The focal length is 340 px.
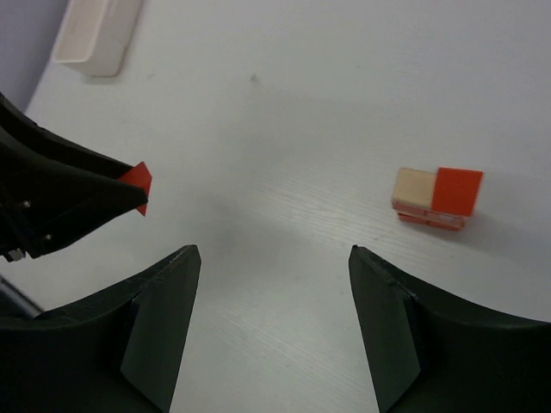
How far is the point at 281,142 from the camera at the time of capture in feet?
1.414

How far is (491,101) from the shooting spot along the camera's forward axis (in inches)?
13.63

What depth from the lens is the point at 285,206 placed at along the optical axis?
41.0 cm

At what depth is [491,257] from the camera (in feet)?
1.041

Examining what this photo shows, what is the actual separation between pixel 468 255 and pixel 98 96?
612mm

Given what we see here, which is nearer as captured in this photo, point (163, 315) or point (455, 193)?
point (163, 315)

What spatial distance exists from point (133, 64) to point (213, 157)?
0.838 ft

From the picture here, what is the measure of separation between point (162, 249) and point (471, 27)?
46.2 cm

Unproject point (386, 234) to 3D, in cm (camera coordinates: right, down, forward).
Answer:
(12.0, 3.1, 35.8)

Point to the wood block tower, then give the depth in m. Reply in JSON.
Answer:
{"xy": [435, 200], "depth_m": 0.258}

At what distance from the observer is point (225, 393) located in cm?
38.8

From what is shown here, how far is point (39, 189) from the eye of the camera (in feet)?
0.711

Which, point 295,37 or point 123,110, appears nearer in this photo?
point 295,37

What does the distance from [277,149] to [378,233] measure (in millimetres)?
162

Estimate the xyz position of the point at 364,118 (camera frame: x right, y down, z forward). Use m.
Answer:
(0.108, -0.102, 0.396)

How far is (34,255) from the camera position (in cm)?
22.9

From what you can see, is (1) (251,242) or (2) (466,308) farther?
(1) (251,242)

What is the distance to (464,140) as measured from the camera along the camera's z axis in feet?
1.143
